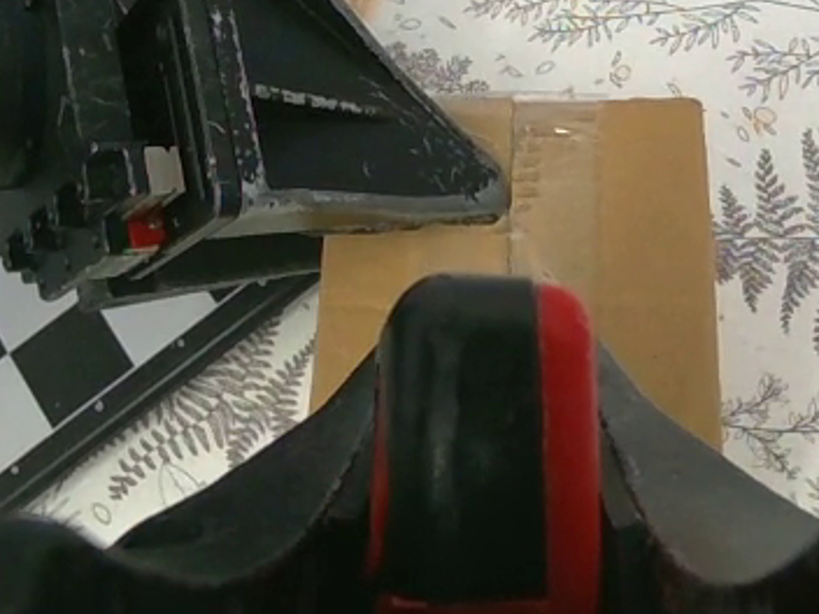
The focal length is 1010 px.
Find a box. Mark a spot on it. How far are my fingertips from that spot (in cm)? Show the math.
Where the fingertips would meet: pixel (490, 347), depth: about 14.9 cm
Box: pixel (606, 229), depth: about 24.2 cm
Forward = object depth - fingertip depth = 24.2 - 14.9 = 9.3 cm
Right of the fingertips: about 2.7 cm
Down from the fingertips: about -1.7 cm
Straight-line distance = sqrt(forward^2 + right^2 + down^2) = sqrt(9.3^2 + 2.7^2 + (-1.7)^2) = 9.8 cm
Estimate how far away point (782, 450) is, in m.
0.335
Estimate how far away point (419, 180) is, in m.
0.230
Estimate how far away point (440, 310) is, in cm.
8.8
